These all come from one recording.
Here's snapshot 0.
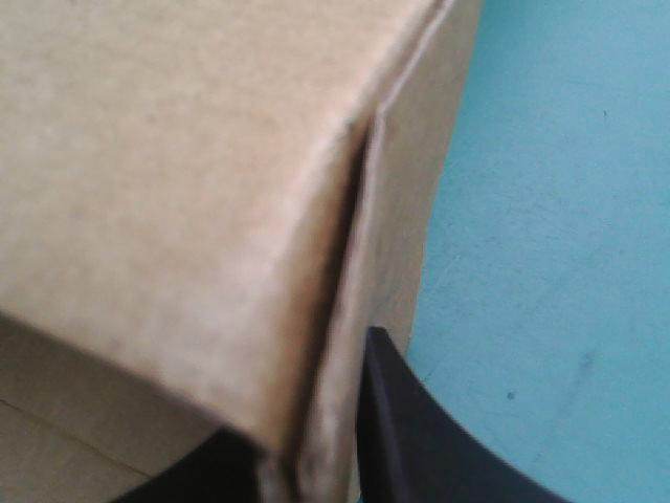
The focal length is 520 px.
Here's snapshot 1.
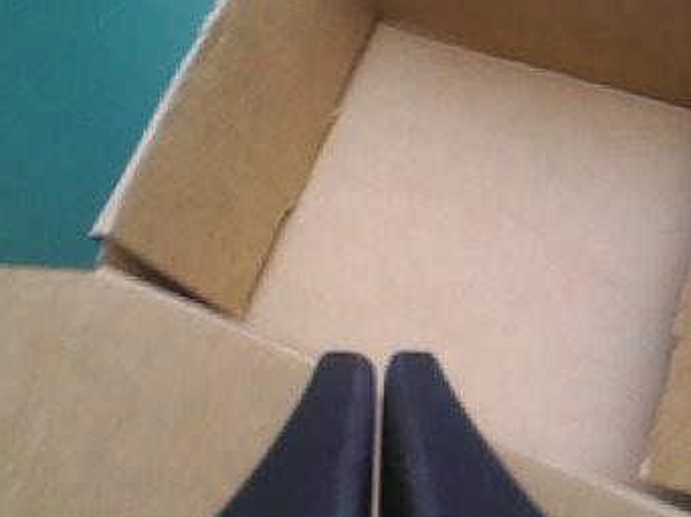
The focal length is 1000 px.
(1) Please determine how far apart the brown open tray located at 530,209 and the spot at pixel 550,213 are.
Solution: My estimate is 0.4 inches.
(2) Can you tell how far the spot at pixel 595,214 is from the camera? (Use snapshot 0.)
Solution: Its depth is about 10.2 inches.
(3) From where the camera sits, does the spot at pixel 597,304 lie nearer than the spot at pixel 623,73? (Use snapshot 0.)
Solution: Yes
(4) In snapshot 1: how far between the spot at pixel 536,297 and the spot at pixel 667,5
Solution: Approximately 5.5 inches.
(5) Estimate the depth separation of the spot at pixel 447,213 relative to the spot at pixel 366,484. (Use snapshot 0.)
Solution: 6.8 inches.
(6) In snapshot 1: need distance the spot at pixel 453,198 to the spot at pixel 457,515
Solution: Roughly 15.5 inches.
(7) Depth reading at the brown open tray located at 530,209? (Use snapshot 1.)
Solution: Looks like 18.3 inches.
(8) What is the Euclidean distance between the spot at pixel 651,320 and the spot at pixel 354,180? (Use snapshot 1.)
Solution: Around 6.0 inches.
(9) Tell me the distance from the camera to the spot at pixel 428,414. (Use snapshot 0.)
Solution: I'd estimate 3.2 inches.
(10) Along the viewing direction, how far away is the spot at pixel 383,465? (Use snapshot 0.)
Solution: Close to 2.8 inches.
